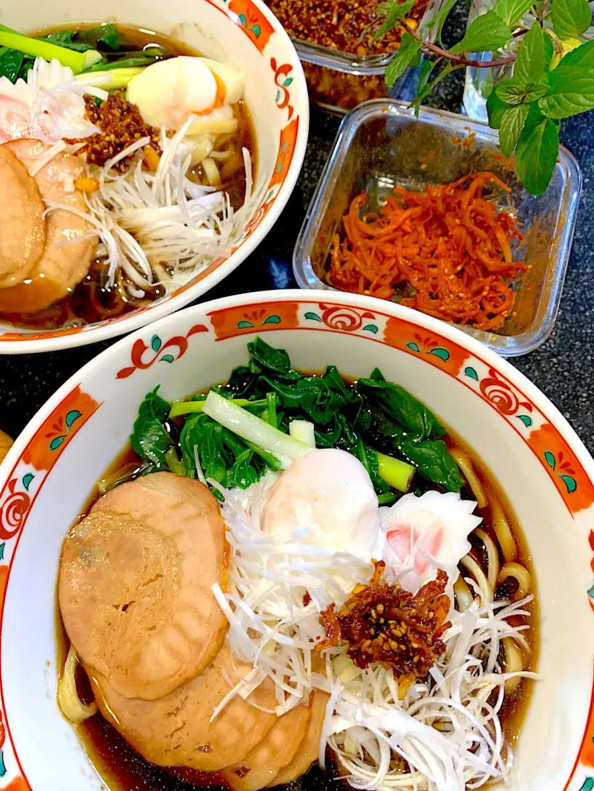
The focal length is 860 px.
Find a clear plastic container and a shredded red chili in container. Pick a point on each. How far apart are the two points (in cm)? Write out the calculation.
Clear plastic container: pixel (445, 159), depth ≈ 41.9 cm
Shredded red chili in container: pixel (433, 251), depth ≈ 40.6 cm
Offset across the image ≈ 4.8 cm
Depth offset = 41.9 - 40.6 = 1.3 cm
Straight-line distance = √(offset across the image² + depth offset²) = √(4.8² + 1.3²) = 5.0 cm
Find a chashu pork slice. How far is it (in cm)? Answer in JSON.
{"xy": [146, 584], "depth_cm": 30.9}
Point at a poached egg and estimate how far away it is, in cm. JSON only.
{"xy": [325, 503], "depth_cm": 30.5}
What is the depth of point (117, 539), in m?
0.317
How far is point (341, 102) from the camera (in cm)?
41.9
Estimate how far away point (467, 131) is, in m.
0.406
